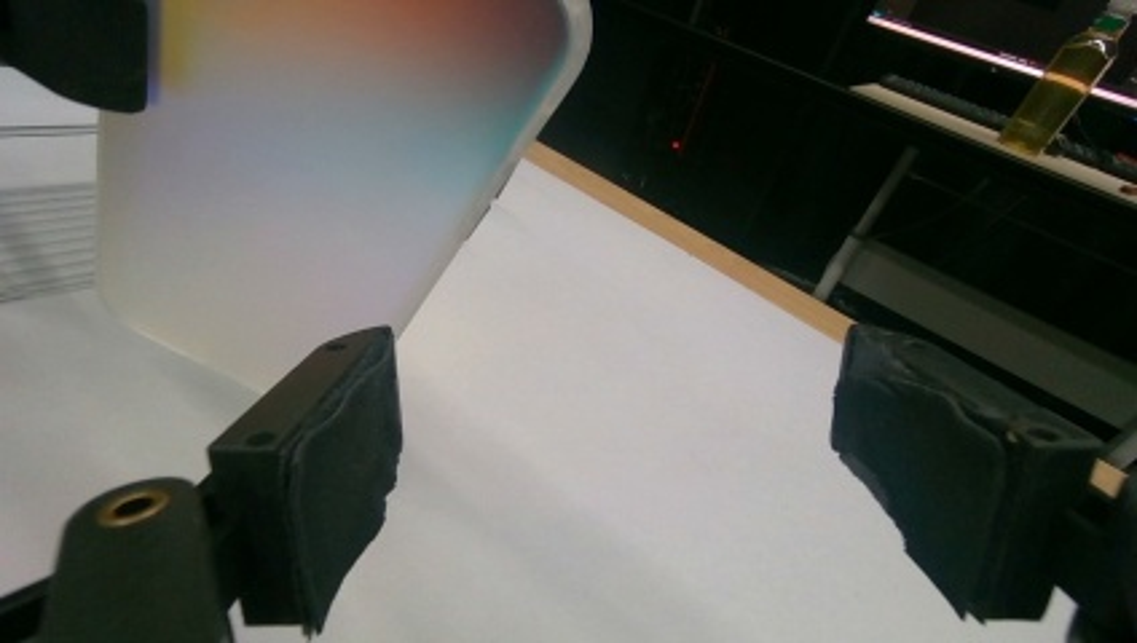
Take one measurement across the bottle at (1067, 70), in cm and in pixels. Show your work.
Actual size ≈ 7.6 cm
Edge pixels: (1052, 59), (1091, 88)
Size in the image = √((1091 - 1052)² + (88 - 59)²) = 49 px
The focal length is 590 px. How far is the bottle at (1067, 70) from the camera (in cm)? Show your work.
Depth = focal length × actual size / size in the image = 590 × 7.6 / 49 = 91.5 cm
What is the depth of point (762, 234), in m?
1.760
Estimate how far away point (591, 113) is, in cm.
157.6
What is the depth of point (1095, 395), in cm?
140.6
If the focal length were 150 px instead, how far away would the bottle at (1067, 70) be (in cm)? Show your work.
Depth = focal length × actual size / size in the image = 150 × 7.6 / 49 = 23.3 cm
